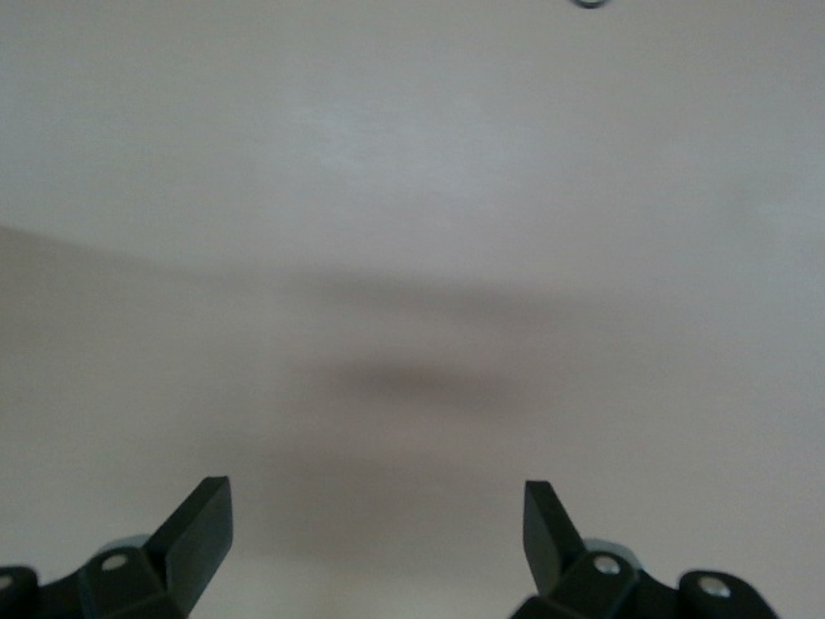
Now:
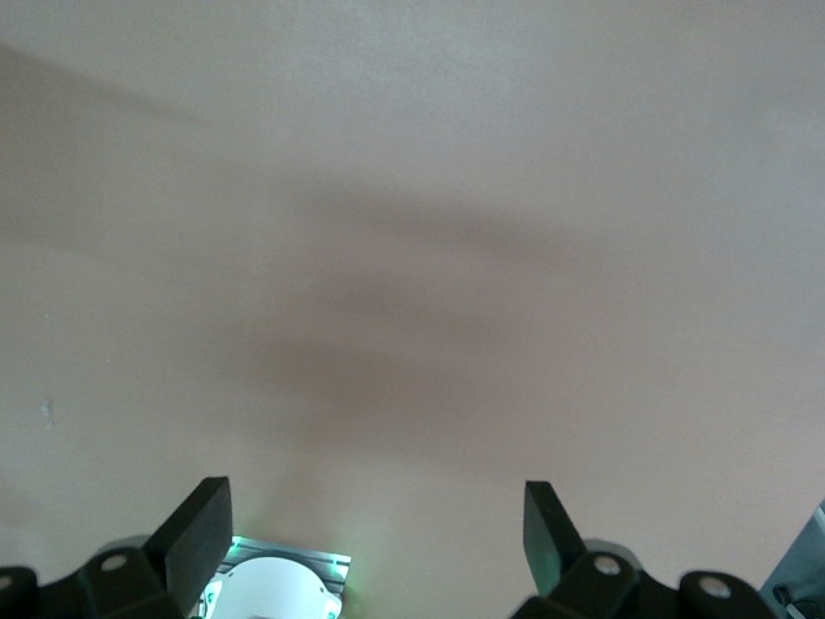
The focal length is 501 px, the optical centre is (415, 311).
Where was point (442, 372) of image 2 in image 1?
[467, 503]
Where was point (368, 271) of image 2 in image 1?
[378, 406]
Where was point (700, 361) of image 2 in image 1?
[742, 463]
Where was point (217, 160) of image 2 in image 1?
[220, 312]
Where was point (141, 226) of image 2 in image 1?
[147, 383]
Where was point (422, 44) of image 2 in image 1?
[410, 185]
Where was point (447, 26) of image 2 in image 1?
[433, 166]
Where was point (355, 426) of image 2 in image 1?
[379, 571]
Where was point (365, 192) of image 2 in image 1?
[368, 328]
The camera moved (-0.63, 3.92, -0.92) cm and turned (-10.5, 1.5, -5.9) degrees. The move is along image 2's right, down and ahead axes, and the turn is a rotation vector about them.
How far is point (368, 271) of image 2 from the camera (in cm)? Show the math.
Same point in image 1: (378, 406)
Lens distortion: small
With the camera's turn undone = (378, 406) rotated by (10.5, -1.5, 5.9) degrees = (361, 308)
Disparity in y = 308 - 271 = 37 px
Pixels from centre = 308 - 311 = -3 px
Depth = (focal length * move down - pixels from centre * move ahead) / disparity = (501 * 3.92 - (-3) * (-0.92)) / 37 = (1963.92 - 2.76) / 37 = 1961.16 / 37 = 53.0 cm
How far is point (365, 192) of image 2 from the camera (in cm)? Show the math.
Same point in image 1: (368, 328)
Lens distortion: small
With the camera's turn undone = (368, 328) rotated by (10.5, -1.5, 5.9) degrees = (357, 230)
Disparity in y = 230 - 192 = 38 px
Pixels from centre = 230 - 311 = -81 px
Depth = (focal length * move down - pixels from centre * move ahead) / disparity = (501 * 3.92 - (-81) * (-0.92)) / 38 = (1963.92 - 74.52) / 38 = 1889.4 / 38 = 49.7 cm
